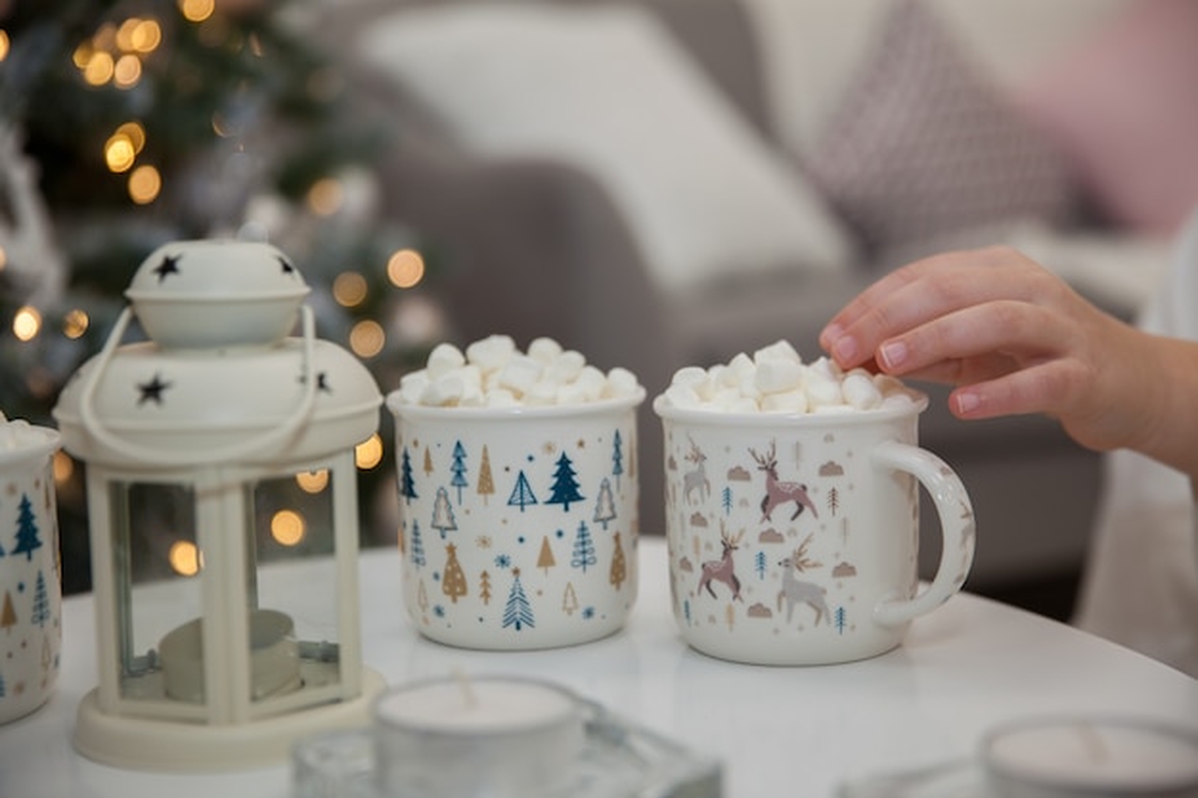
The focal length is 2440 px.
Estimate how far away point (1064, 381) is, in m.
0.90
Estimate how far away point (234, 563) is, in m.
0.79
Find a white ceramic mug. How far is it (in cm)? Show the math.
Location: (804, 531)
Edge pixels: (666, 527), (973, 534)
Span in pixels = √((973 − 666)² + (534 − 527)²) = 307 px
Actual span ≈ 10.9 cm
Distance from the camera = focal length × actual span / span in pixels = 2440 × 10.9 / 307 = 86.6 cm
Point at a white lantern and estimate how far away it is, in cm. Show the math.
Location: (219, 517)
Edge pixels: (219, 766), (222, 242)
Span in pixels = √((222 − 219)² + (766 − 242)²) = 524 px
Actual span ≈ 17.1 cm
Distance from the camera = focal length × actual span / span in pixels = 2440 × 17.1 / 524 = 79.6 cm
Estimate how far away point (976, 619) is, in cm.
93.6
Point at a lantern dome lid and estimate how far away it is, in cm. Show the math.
Location: (215, 368)
Edge pixels: (66, 387), (356, 360)
Span in pixels = √((356 − 66)² + (387 − 360)²) = 291 px
Actual span ≈ 9.4 cm
Distance from the camera = focal length × actual span / span in pixels = 2440 × 9.4 / 291 = 78.8 cm
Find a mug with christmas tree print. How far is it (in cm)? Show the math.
Location: (517, 521)
Edge pixels: (504, 649), (531, 406)
Span in pixels = √((531 − 504)² + (649 − 406)²) = 244 px
Actual span ≈ 9.0 cm
Distance from the camera = focal length × actual span / span in pixels = 2440 × 9.0 / 244 = 90.0 cm
